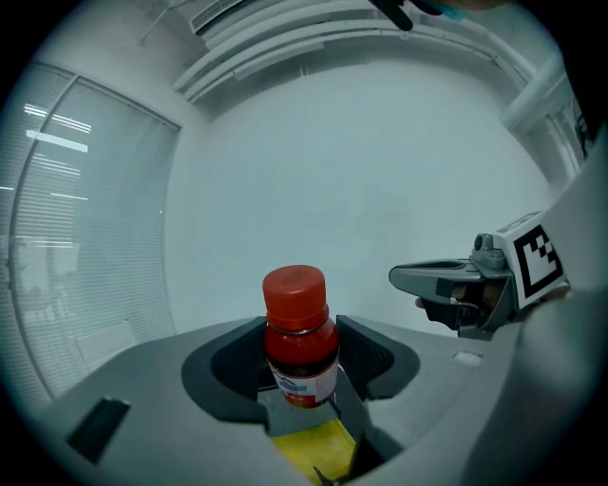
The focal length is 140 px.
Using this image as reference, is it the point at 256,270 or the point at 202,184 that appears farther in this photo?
the point at 202,184

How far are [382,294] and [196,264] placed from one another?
1.353 m

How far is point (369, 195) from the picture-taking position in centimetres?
67.5

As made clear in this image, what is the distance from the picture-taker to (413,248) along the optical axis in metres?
0.600

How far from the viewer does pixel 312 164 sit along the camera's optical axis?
779 millimetres

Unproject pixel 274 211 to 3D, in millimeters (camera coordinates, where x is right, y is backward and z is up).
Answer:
(-188, -845, 203)

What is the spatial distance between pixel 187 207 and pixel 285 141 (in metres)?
0.971

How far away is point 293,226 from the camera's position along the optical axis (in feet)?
2.642

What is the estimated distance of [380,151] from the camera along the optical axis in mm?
646

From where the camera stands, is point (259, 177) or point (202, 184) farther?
point (202, 184)

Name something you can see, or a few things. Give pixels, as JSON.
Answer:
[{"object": "bottle", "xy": [300, 343]}]

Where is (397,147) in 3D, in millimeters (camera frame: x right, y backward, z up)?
(500, -612, 528)

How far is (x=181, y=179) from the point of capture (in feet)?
3.102

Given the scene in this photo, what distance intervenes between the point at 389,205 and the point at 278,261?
66.4 centimetres

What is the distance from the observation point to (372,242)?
0.670 meters

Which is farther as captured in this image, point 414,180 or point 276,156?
point 276,156

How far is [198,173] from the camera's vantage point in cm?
110.4

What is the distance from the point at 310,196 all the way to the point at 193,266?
3.575 feet
